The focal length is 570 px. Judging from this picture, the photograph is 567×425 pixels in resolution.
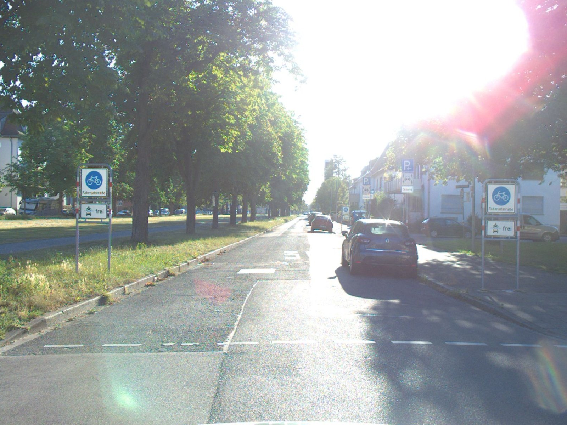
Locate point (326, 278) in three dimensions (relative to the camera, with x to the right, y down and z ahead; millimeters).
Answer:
(1100, 1613, 14592)

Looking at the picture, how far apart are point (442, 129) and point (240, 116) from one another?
11323 mm

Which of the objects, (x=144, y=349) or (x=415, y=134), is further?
(x=415, y=134)

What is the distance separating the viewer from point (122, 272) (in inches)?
515

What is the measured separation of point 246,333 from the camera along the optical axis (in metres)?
7.84

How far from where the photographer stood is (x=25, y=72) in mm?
13376

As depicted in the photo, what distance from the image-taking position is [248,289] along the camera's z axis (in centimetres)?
1273

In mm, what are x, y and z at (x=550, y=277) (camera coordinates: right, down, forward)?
(6977, 1619, 15140)

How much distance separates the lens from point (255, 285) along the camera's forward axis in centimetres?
1328

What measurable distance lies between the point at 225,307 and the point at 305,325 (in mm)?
2382

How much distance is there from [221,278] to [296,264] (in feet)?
14.8

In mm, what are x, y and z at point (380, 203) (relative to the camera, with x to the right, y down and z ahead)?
(8453, -753, 50230)

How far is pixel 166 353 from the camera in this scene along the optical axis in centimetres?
683

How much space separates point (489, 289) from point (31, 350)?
9428mm

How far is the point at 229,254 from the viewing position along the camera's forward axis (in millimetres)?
24892

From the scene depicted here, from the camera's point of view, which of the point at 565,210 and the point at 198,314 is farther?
the point at 565,210

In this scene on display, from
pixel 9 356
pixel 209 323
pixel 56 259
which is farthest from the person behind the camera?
pixel 56 259

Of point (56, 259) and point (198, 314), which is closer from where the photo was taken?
point (198, 314)

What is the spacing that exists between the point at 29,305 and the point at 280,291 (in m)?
5.20

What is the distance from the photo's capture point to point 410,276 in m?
15.1

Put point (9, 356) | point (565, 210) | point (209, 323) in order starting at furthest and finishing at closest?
point (565, 210) → point (209, 323) → point (9, 356)

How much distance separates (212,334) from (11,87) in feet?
28.5

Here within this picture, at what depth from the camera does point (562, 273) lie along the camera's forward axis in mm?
15685
